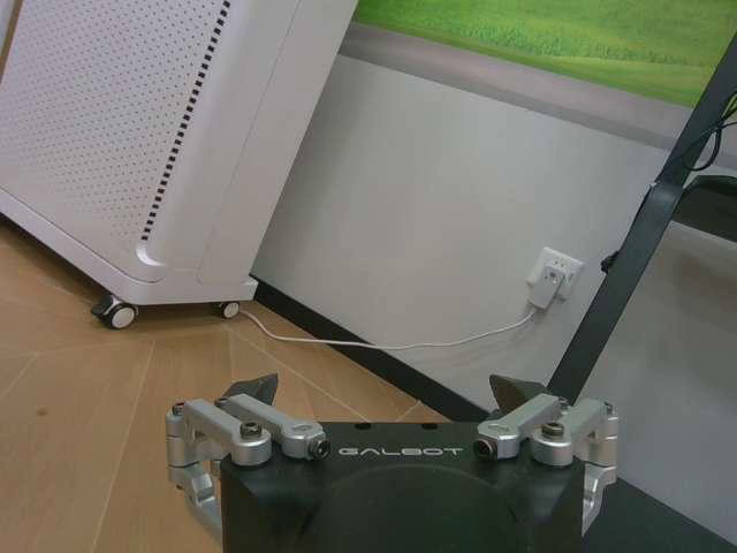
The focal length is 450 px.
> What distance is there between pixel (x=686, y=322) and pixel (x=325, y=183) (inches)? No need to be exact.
approx. 33 in
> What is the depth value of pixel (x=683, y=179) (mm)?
approx. 742 mm
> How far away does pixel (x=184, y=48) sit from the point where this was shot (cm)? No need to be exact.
approx. 71 cm
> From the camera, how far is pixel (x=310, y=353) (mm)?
approx. 1046 mm
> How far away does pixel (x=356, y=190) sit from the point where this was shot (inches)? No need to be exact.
approx. 44 in
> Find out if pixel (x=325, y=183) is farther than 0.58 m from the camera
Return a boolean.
true
